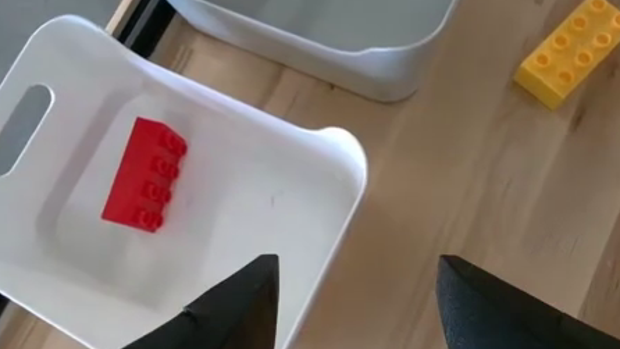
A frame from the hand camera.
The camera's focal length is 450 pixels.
What distance separates the red block from the camera in inches? No need to be exact.
=> Around 10 in.
